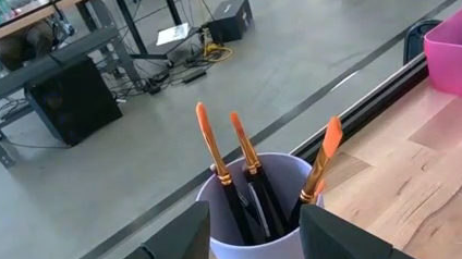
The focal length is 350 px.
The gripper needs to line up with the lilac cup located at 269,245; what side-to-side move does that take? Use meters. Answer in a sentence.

The sideways correction needed to align the end effector with the lilac cup located at 269,245 is 0.014 m to the right.

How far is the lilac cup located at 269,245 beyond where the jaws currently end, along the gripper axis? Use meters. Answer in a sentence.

In the gripper's forward direction, the gap from the tips to the lilac cup located at 269,245 measures 0.060 m.

